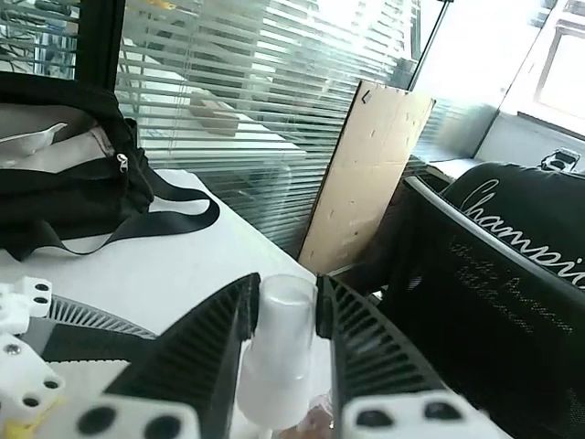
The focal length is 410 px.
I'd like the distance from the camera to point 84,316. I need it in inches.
It's 7.9 in away.
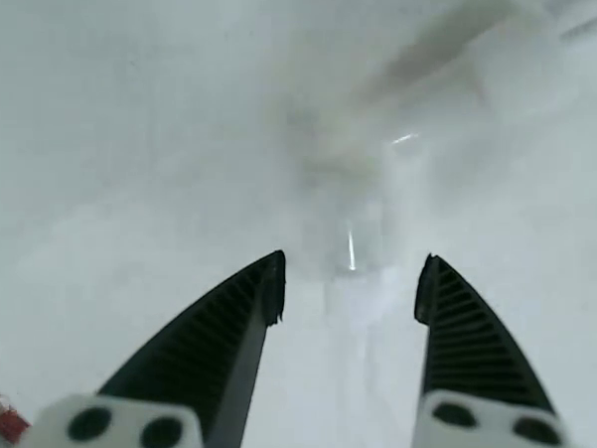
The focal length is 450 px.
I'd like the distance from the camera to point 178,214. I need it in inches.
It's 6.8 in away.
